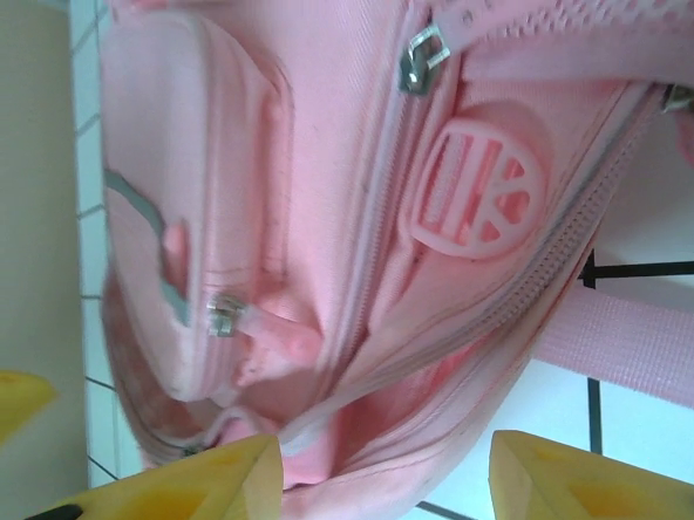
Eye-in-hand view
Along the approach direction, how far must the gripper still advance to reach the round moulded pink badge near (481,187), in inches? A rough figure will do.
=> about 2 in
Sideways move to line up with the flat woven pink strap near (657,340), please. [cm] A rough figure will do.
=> right by 8 cm
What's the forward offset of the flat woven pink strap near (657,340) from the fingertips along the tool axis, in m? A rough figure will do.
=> about 0.05 m
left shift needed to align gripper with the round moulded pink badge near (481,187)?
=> no
